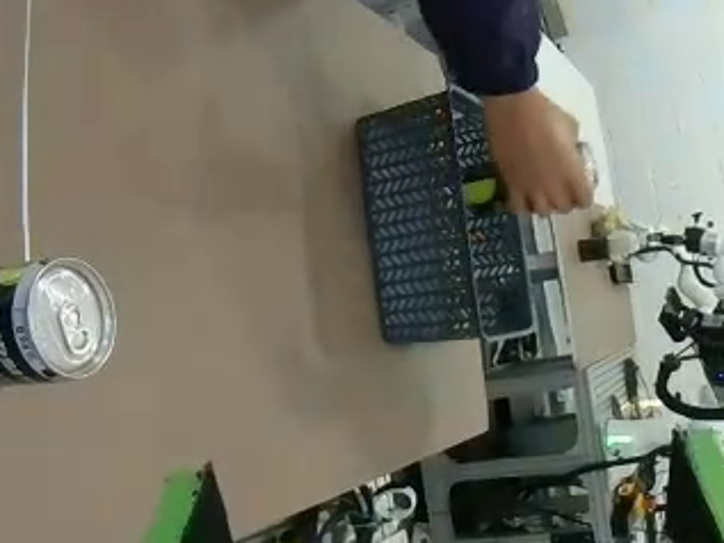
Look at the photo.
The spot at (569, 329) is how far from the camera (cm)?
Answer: 252.4 cm from the camera.
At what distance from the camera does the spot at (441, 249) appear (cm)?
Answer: Roughly 91.8 cm.
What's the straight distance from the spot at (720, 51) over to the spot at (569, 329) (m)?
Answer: That's roughly 2.528 m.
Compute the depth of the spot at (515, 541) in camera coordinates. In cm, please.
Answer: About 274.7 cm.
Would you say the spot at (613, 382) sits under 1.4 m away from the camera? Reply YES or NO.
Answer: NO
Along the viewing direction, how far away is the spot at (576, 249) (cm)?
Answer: 270.0 cm.
